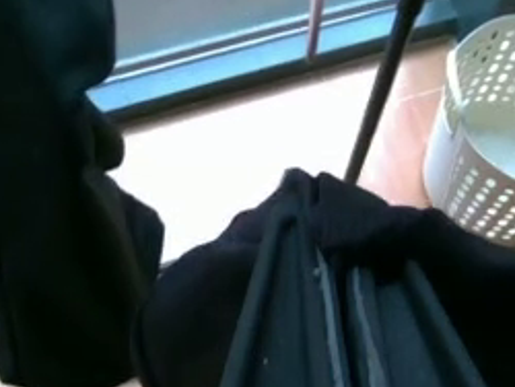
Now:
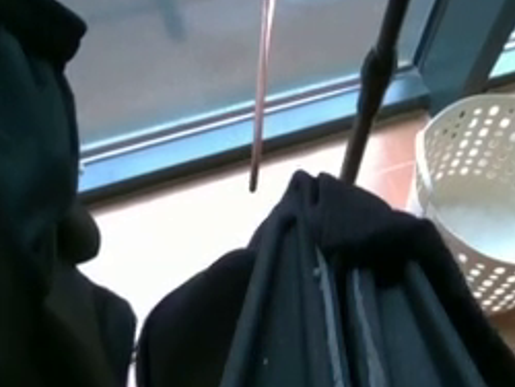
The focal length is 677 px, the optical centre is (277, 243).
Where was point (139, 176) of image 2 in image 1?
[159, 98]
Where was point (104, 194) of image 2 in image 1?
[124, 116]
